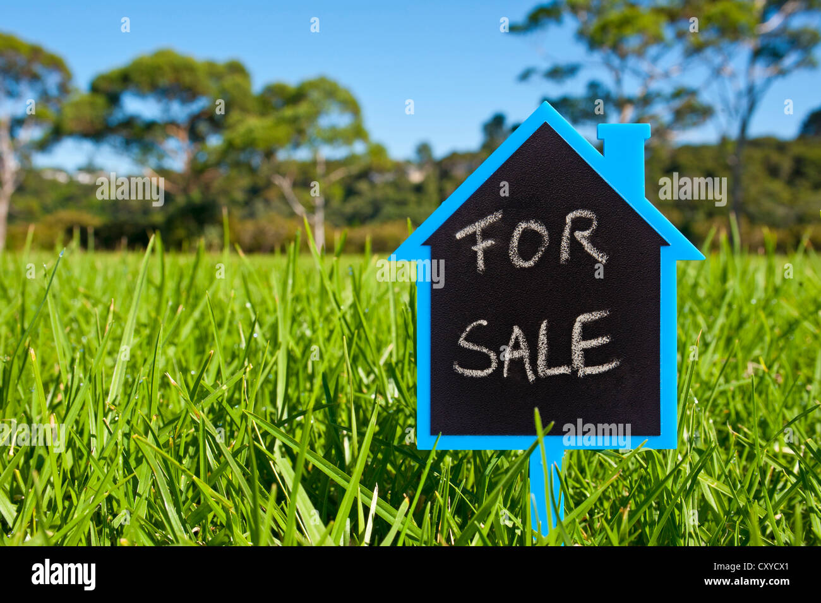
**Estimate depth: the house-shaped sign. (Unit: inches)**
The house-shaped sign is at a depth of 10.9in.

**How far does the sign stake lie from the point of view of this shot, in inches?**
The distance from the camera to the sign stake is 10.5in.

**Say the depth of the blue house-shaped frame. (Unit: inches)**
The estimated depth of the blue house-shaped frame from the camera is 10.8in.

**What's the distance from my viewpoint to point <475, 425>, in inches?**
The distance from the camera to point <475, 425> is 10.9in.

